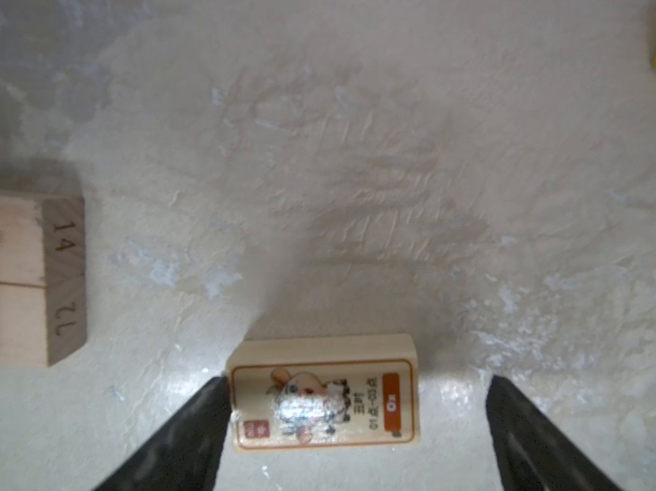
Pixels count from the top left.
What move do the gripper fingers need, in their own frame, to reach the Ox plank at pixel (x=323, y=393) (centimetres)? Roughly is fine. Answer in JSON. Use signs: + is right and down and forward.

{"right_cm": -1, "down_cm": 0, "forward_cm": 0}

